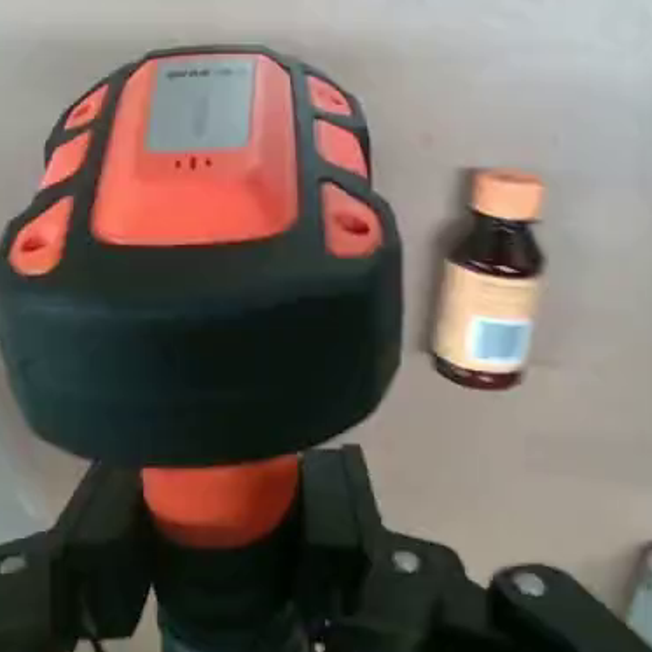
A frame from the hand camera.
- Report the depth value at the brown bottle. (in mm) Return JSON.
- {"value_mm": 298}
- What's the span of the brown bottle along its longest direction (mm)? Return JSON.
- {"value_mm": 100}
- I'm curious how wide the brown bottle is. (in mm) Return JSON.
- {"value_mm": 44}
